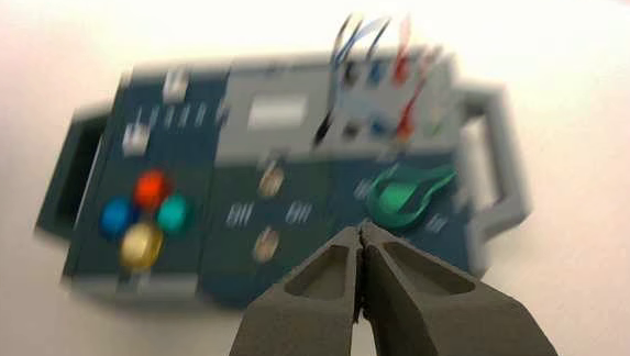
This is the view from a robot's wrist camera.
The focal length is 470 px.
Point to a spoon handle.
spoon handle not visible
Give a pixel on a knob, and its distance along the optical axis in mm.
135,137, 423 mm
